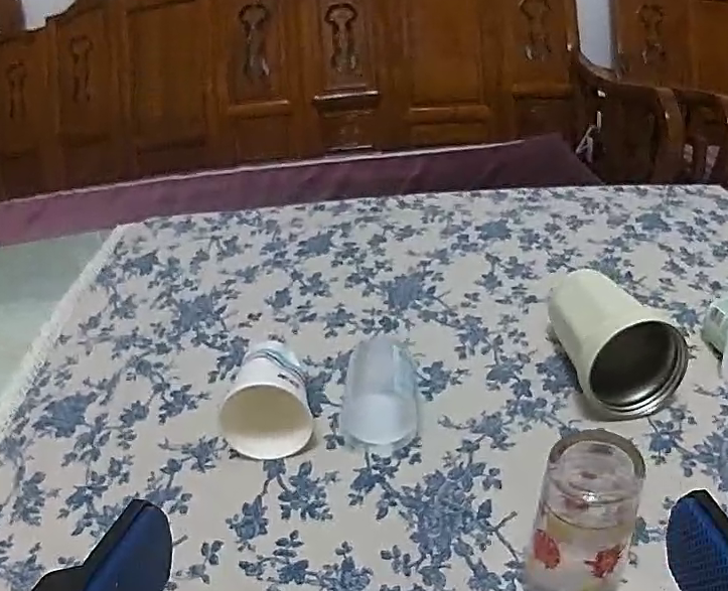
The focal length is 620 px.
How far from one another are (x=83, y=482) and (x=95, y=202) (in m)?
1.121

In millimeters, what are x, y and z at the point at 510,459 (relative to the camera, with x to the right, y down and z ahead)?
(109, 124, 446)

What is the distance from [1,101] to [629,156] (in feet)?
5.397

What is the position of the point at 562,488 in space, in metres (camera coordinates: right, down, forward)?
(0.101, 0.100, 0.297)

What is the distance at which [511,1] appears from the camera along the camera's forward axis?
1.414 meters

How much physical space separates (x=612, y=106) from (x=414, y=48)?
524 millimetres

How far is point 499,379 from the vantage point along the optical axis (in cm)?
53.2

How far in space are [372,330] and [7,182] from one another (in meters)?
1.471

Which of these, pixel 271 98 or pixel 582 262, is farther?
pixel 271 98

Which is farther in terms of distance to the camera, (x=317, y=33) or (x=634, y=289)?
(x=317, y=33)

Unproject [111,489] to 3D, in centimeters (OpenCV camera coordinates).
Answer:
(-20.5, 15.2, 44.9)

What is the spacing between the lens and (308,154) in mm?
1543

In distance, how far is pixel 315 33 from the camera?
1.456 metres

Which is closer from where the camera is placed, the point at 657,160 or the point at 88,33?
the point at 657,160

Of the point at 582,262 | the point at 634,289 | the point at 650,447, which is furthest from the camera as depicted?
the point at 582,262

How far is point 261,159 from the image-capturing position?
5.090ft

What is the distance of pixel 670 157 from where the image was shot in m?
0.959

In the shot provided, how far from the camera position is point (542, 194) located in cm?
89.7

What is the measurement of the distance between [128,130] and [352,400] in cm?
134.8

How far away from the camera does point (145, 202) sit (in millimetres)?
1365

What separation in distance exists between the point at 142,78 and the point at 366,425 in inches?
53.82

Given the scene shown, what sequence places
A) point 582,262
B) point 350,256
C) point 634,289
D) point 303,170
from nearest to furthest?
point 634,289 < point 582,262 < point 350,256 < point 303,170

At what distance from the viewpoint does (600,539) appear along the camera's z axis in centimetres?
29.1
